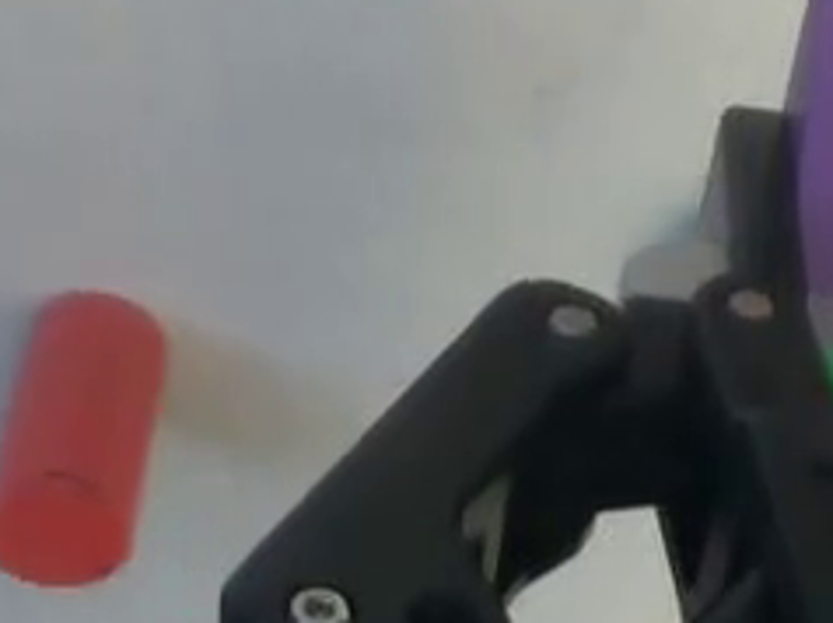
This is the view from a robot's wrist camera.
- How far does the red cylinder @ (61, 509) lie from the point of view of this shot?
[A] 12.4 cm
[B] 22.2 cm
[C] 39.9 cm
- [C] 39.9 cm
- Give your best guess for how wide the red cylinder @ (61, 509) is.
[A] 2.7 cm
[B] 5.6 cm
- [A] 2.7 cm
